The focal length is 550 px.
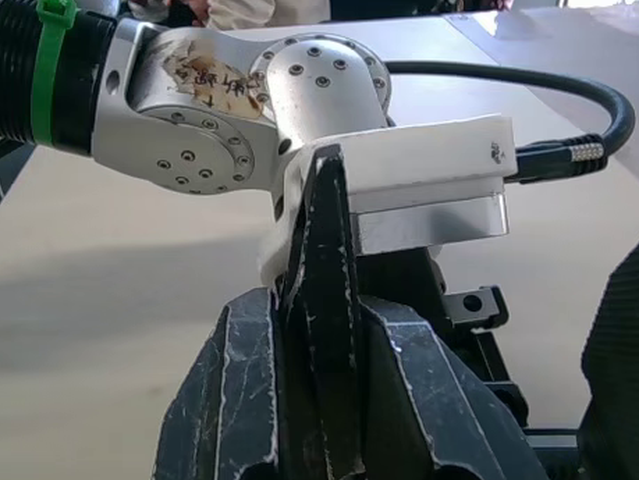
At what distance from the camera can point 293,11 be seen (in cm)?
114.8

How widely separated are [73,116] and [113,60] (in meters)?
0.026

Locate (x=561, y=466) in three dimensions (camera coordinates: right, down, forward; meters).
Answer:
(0.050, 0.047, 0.114)

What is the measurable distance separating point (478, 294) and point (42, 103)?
16.8 cm

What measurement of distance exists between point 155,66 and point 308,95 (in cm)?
6.1

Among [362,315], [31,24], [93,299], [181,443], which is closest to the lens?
[181,443]

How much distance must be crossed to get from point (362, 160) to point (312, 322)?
0.131ft

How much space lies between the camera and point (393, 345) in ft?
0.246

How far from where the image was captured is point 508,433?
0.065 meters

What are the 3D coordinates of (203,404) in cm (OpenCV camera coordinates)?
(-1.4, 2.0, 6.5)

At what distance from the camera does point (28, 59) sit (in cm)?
18.9

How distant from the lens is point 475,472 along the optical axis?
0.194ft

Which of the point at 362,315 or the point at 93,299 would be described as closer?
the point at 362,315

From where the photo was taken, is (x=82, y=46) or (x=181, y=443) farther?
(x=82, y=46)

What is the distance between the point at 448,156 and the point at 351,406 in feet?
0.182

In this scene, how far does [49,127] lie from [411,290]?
0.497 feet

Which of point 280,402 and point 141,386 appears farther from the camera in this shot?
point 141,386

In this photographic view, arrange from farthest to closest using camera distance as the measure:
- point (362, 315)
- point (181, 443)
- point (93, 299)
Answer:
point (93, 299), point (362, 315), point (181, 443)

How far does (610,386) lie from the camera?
0.094 m

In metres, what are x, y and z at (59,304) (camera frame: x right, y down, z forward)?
(-0.124, 0.030, 0.248)

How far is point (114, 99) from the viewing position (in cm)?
19.8

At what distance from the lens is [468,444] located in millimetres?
62

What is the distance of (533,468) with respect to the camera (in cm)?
6.2
